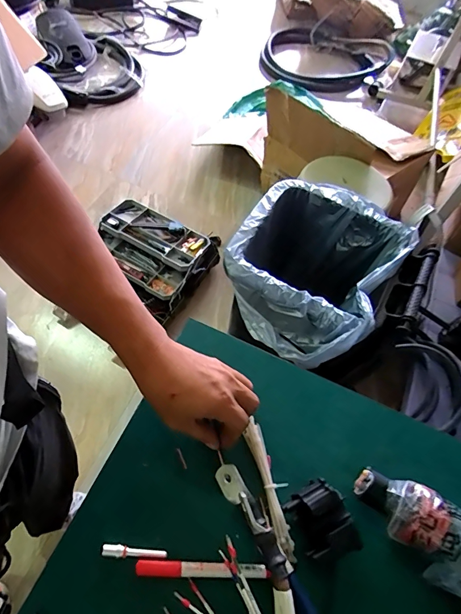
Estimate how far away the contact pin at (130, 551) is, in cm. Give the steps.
Edge pixels: (101, 550), (167, 554)
Actual size ≈ 6.0 cm
Size in the image = √((167 - 101)² + (554 - 550)²) = 66 px
Focal length ≈ 390 px
Distance from the camera = focal length · actual size / size in the image = 390 · 6.0 / 66 = 35.5 cm
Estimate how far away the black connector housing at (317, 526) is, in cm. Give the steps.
Edge pixels: (305, 486), (341, 557)
Actual size ≈ 7.1 cm
Size in the image = √((341 - 305)² + (557 - 486)²) = 80 px
Distance from the camera = focal length · actual size / size in the image = 390 · 7.1 / 80 = 34.6 cm
